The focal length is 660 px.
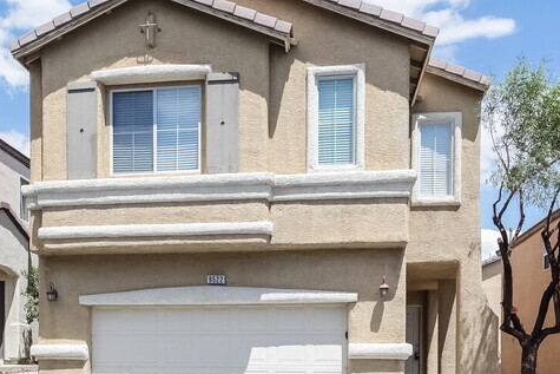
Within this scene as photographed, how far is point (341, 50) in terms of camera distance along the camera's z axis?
10.9 meters

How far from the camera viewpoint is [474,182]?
12.0 meters

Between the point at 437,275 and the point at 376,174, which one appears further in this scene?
the point at 437,275

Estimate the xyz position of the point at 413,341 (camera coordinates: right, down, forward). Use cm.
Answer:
(302, 351, 1520)

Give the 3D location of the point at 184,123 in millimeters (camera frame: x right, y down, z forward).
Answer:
(-1575, -1050, 10905)

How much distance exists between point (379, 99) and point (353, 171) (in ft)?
4.11

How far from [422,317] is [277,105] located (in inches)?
274

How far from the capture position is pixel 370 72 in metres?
10.8

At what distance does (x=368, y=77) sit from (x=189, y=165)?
10.6ft

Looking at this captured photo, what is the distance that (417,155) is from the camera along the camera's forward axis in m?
12.1

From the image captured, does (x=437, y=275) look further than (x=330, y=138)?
Yes

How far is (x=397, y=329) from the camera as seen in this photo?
1040 centimetres

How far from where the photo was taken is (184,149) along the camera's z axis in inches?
427

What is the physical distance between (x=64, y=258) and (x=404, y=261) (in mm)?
5680

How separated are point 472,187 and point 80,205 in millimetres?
6790

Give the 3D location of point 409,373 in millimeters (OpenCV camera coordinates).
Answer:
(2890, 4160, 14932)

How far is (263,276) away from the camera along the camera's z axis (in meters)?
10.7

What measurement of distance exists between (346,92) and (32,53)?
536 cm

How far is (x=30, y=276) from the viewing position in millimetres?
18626

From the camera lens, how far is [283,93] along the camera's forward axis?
1088 cm

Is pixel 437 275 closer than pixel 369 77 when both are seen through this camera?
No
